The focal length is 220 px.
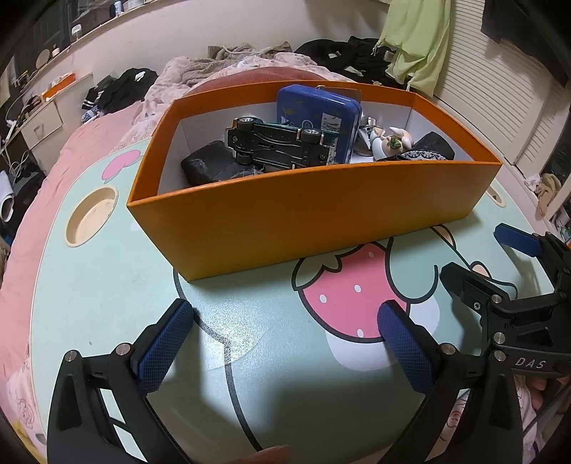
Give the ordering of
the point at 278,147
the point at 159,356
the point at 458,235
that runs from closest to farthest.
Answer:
the point at 159,356, the point at 278,147, the point at 458,235

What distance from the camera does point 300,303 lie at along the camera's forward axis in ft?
0.375

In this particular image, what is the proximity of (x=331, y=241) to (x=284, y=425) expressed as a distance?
0.334ft

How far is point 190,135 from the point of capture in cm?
16.0

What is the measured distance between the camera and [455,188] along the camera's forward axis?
107mm

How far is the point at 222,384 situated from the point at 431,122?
267 mm

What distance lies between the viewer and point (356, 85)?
15.5 cm

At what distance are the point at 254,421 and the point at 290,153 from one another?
0.471 feet

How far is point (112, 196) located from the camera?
0.555ft

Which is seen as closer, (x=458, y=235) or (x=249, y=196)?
(x=249, y=196)

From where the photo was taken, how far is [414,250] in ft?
0.437

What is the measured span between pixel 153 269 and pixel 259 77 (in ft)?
0.964

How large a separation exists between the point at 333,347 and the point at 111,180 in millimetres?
262

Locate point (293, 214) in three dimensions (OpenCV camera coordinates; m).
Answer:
(0.004, -0.011, 0.093)

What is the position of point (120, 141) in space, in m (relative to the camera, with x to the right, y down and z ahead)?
(-0.469, -0.282, 0.455)

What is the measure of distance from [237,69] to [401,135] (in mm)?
462

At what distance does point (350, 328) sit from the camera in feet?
0.347

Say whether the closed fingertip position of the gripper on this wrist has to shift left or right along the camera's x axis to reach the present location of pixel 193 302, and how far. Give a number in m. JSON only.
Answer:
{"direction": "left", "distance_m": 0.050}

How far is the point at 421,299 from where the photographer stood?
0.113m

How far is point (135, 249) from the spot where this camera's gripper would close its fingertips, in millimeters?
110

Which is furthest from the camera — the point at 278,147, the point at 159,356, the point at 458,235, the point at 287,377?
the point at 458,235

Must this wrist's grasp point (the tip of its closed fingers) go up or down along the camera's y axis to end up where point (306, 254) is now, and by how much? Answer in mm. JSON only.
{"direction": "up", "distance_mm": 26}

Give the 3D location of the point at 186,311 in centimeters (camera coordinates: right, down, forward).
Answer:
(-4.9, 3.6, 9.9)

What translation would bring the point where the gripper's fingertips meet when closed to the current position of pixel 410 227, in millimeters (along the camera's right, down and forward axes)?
(88, -43, 4)

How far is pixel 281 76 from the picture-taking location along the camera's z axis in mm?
267

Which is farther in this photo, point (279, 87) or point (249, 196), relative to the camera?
point (279, 87)
